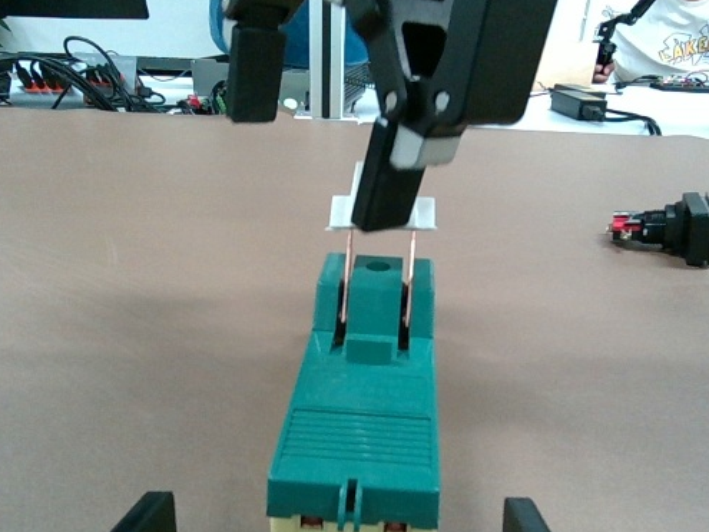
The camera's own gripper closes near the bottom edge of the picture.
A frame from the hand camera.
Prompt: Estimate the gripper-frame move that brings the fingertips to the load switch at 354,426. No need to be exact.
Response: Right 1 centimetre, then up 3 centimetres, then back 1 centimetre

